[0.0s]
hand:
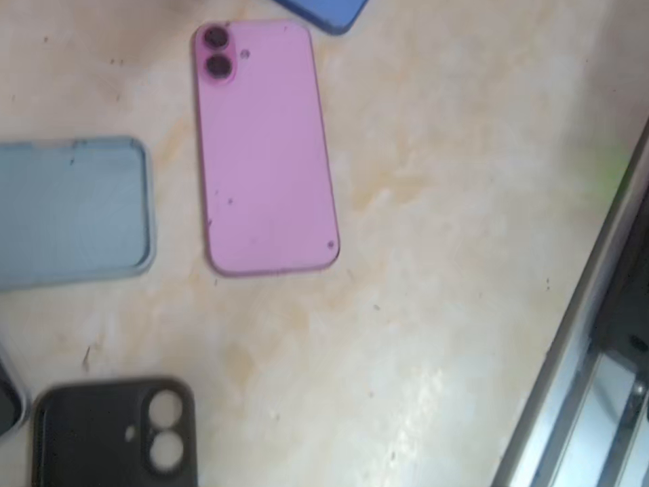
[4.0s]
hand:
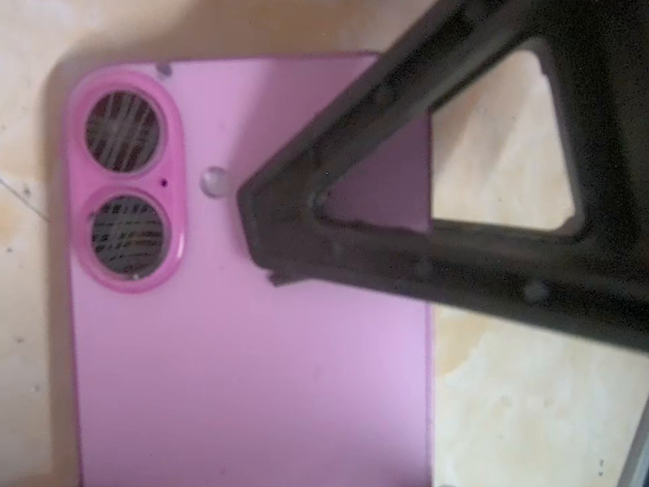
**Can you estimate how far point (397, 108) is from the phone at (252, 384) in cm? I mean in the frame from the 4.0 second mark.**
I'd say 5.3 centimetres.

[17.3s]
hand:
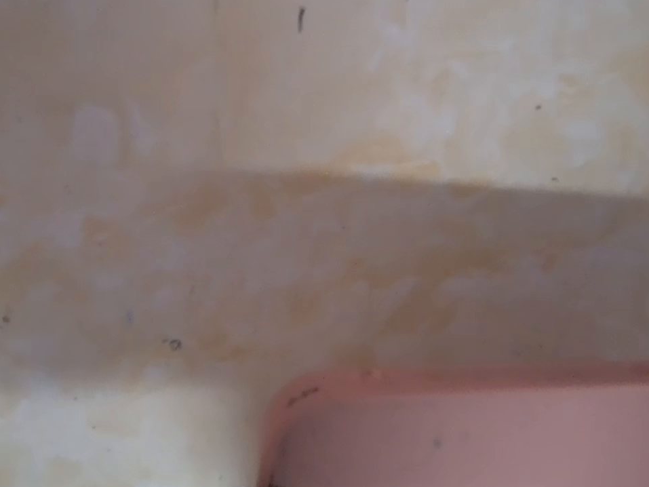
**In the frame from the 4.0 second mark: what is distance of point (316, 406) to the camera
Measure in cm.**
8.9 centimetres or so.

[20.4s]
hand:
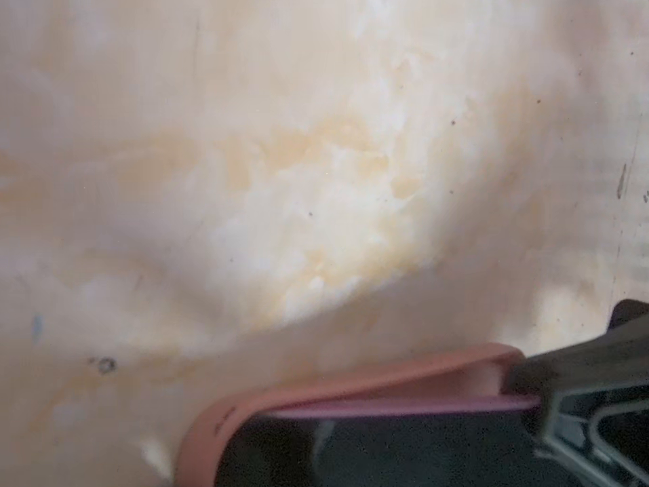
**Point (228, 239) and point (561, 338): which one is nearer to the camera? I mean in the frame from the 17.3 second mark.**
Point (228, 239) is nearer.

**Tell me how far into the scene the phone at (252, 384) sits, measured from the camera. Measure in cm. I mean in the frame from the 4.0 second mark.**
Somewhere near 8.7 centimetres.

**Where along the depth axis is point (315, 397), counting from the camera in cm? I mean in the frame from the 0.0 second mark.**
That's 23.1 centimetres.

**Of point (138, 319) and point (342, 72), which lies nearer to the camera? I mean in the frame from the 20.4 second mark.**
Pretty sure it's point (138, 319).

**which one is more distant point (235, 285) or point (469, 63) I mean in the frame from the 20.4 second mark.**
Point (469, 63) is deeper.

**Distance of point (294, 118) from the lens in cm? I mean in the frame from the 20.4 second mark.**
Point (294, 118) sits about 10.8 centimetres away.

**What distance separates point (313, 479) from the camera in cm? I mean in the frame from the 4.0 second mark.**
About 9.0 centimetres from the camera.

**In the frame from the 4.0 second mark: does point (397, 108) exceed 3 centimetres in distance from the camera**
Yes.

